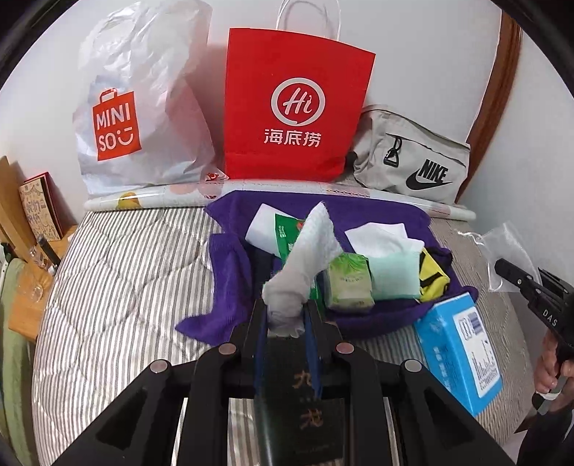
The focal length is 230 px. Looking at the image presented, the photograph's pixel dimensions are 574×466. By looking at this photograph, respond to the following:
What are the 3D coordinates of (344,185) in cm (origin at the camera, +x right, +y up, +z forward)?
(10.1, 8.5, 38.2)

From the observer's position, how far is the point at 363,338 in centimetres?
22.7

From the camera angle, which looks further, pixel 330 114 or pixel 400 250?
pixel 330 114

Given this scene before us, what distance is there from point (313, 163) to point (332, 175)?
51 millimetres

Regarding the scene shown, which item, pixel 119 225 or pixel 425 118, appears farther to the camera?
pixel 425 118

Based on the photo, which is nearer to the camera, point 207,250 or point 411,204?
point 207,250

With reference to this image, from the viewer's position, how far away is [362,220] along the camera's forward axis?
361 mm

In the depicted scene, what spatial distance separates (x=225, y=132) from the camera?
1.103 ft

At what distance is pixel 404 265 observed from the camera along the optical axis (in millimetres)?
257

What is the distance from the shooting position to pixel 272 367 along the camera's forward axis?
146 millimetres

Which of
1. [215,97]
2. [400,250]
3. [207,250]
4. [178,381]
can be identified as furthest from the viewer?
[215,97]

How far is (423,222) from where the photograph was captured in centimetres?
35.7

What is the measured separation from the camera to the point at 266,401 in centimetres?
12.6

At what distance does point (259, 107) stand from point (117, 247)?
0.984 feet

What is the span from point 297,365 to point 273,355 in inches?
0.78

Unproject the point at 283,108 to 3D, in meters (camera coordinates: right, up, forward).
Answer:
(-0.005, 0.197, 0.315)

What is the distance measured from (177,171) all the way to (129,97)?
0.476 ft

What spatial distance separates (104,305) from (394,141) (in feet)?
1.80

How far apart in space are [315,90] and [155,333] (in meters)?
0.39

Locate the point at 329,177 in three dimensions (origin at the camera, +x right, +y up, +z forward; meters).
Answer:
(0.084, 0.110, 0.428)

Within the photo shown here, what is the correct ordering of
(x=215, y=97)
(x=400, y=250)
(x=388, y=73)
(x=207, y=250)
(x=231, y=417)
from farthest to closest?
(x=388, y=73)
(x=215, y=97)
(x=207, y=250)
(x=400, y=250)
(x=231, y=417)

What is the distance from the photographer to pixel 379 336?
0.768 feet

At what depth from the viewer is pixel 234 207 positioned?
29.6 centimetres
